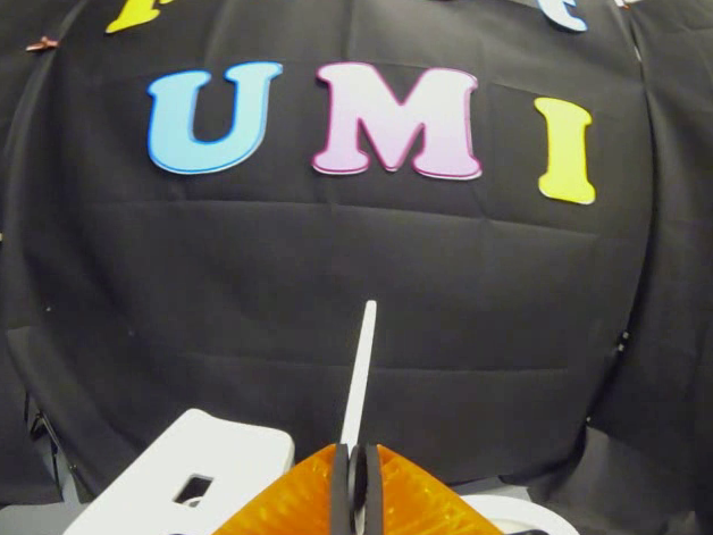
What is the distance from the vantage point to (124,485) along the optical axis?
27.5cm

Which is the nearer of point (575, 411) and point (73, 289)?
point (73, 289)

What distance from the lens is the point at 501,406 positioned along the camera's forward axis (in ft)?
2.72

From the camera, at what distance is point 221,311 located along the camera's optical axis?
30.51 inches

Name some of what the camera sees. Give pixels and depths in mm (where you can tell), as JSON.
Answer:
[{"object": "white toilet lid", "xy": [362, 365]}, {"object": "white toilet seat", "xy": [562, 528]}, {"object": "white toilet tank", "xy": [157, 494], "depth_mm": 283}]

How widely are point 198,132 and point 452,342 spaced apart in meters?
0.79

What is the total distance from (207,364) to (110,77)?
0.90m

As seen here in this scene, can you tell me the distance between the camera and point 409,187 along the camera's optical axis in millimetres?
761

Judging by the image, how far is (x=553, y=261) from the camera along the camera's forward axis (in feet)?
2.60

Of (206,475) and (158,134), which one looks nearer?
(206,475)

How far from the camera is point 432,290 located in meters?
0.78

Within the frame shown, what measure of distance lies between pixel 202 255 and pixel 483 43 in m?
0.90

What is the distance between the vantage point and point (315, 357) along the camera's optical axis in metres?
0.79

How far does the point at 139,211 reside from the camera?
74.0 centimetres

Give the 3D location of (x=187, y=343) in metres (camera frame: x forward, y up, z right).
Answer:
(0.781, -0.194, -0.391)

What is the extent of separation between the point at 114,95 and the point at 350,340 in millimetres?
923

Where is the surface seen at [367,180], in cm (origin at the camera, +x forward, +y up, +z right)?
(75.6, 21.0, 2.2)
